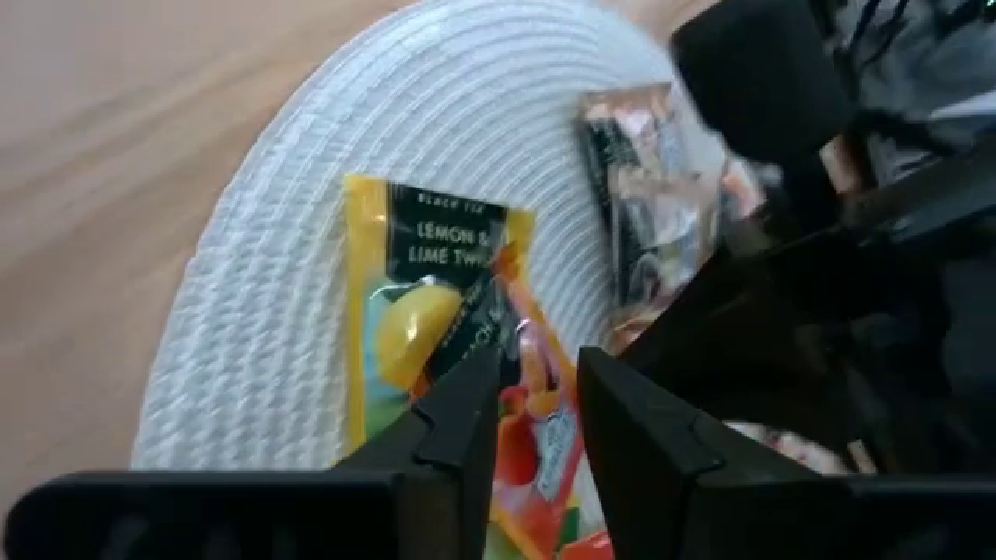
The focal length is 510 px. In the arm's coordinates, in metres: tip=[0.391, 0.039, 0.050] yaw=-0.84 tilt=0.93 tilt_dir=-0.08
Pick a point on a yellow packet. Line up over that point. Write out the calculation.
Yellow packet: pixel (408, 296)
Spot straight below the gripper: (433, 378)
Error right in the image ≈ -0.011 m
Error up in the image ≈ 0.021 m
Image right, in the arm's axes = (cos(yaw), sin(yaw)) = (cos(-0.84), sin(-0.84)) = (0.667, -0.745)
Image up, in the arm's axes = (-sin(yaw), cos(yaw)) = (0.745, 0.667)
Move = error right × image right + error up × image up = -0.011 × (0.667, -0.745) + 0.021 × (0.745, 0.667) = (0.008, 0.022) m
Target = tip + move = (0.391, 0.039) + (0.008, 0.022) = (0.399, 0.061) m
Distance to move = √(0.008² + 0.022²) = 0.023 m
Lined up to begin with (within 0.02 m)? 0.023 ≥ 0.02, so no
